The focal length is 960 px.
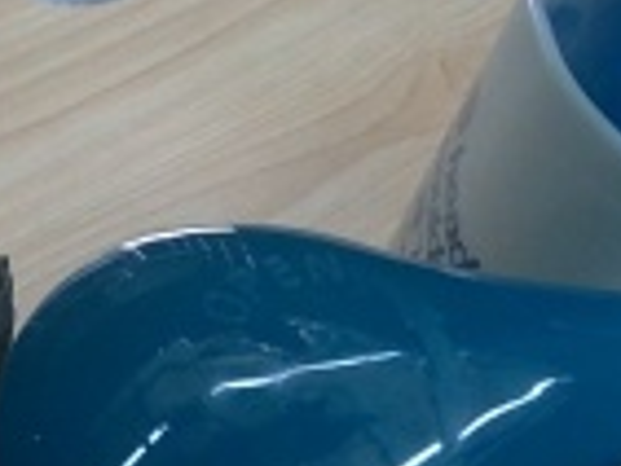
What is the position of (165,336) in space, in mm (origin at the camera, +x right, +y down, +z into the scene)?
(-12, 8, 76)

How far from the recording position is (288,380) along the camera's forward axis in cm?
7.5

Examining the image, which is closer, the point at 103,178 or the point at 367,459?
the point at 367,459

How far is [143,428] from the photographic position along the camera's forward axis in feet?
0.235

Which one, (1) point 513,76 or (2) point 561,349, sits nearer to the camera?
(2) point 561,349

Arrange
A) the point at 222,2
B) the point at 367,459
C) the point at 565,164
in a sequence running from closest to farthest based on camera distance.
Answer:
the point at 367,459 < the point at 565,164 < the point at 222,2

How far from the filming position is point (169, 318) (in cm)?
7.8

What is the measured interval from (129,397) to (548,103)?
0.157 ft

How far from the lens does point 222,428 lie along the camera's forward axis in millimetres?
72

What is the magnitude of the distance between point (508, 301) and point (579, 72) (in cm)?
2.3

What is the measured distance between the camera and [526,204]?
8.6cm

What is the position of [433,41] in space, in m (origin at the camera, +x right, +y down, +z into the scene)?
(0.035, -0.058, 0.311)

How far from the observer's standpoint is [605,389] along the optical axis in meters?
0.079

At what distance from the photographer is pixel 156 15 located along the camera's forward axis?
296 millimetres

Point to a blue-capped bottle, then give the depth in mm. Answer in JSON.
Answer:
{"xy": [310, 459], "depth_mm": 72}

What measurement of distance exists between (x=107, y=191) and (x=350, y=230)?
0.065 metres

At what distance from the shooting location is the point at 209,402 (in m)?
0.073
